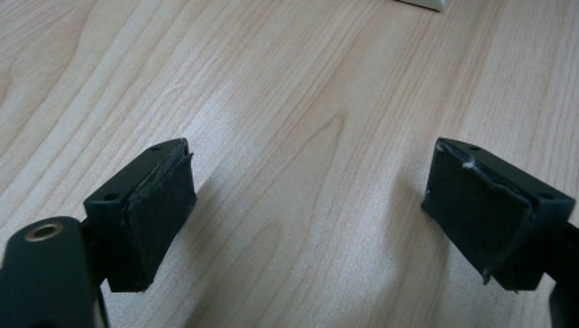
Find the depth of the spot at pixel column 179, row 198. Use mm. Return JSON.
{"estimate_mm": 81}

Find the depth of the spot at pixel column 261, row 36. Use mm. Return JSON.
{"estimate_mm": 130}

Find the depth of the spot at pixel column 366, row 250. Use mm. Return JSON.
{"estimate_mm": 94}

Find the depth of the spot at pixel column 10, row 123. Use mm. Return JSON.
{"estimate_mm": 112}

Find the depth of the spot at pixel column 365, row 126. Use mm. Return JSON.
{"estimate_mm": 112}

